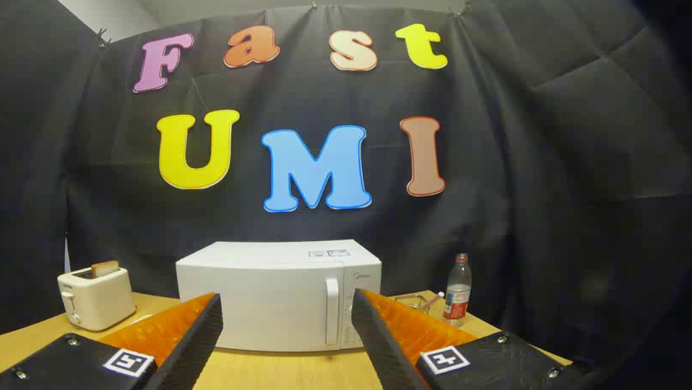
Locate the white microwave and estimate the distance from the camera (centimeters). [280, 296], 48.2 centimeters
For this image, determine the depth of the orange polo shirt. No orange polo shirt visible
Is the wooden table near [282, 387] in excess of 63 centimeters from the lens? No
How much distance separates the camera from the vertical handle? 48.7 centimeters
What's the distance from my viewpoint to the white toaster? 39.6 centimeters
